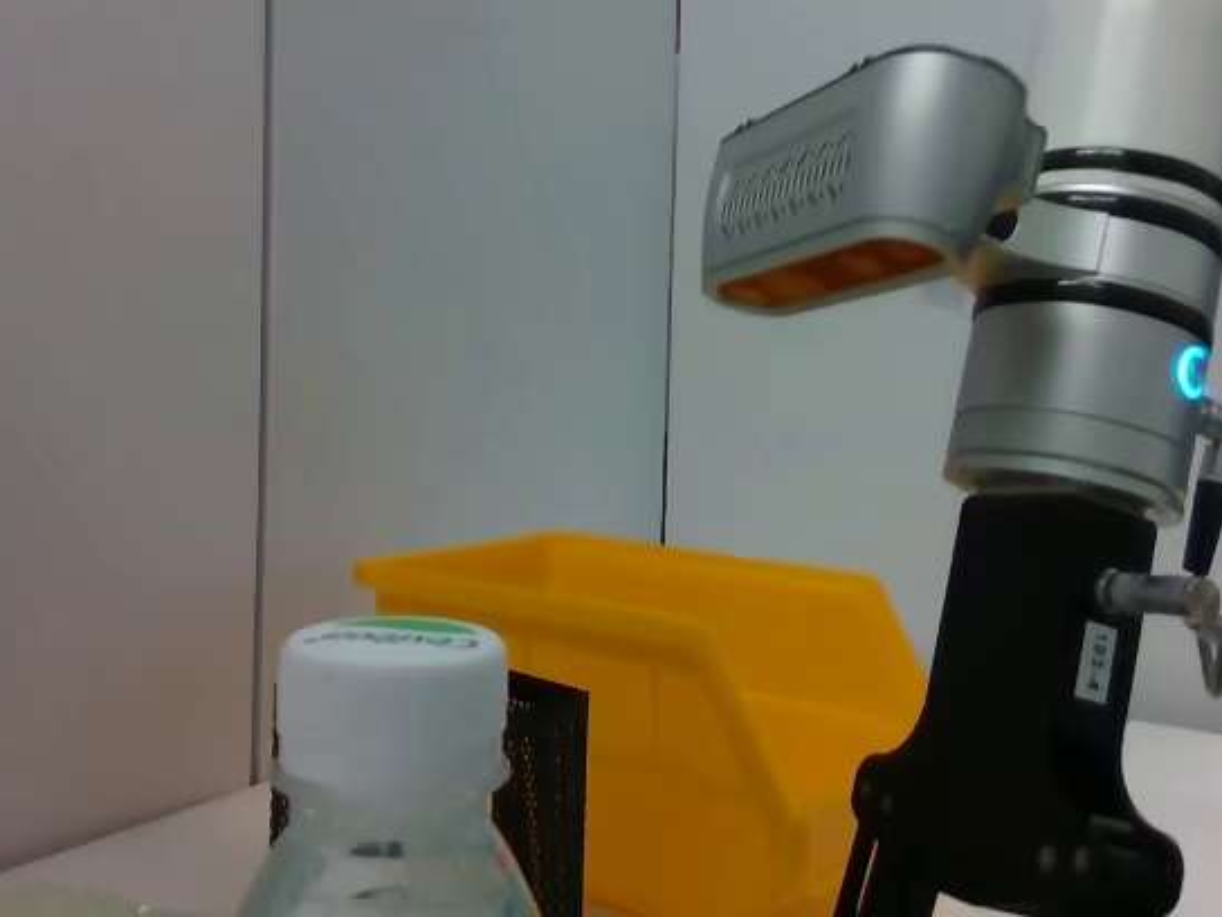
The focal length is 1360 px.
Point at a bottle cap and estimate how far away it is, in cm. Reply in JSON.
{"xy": [389, 702], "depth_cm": 17.7}
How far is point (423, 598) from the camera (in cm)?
57.4
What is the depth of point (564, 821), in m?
0.429
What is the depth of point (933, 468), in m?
0.921
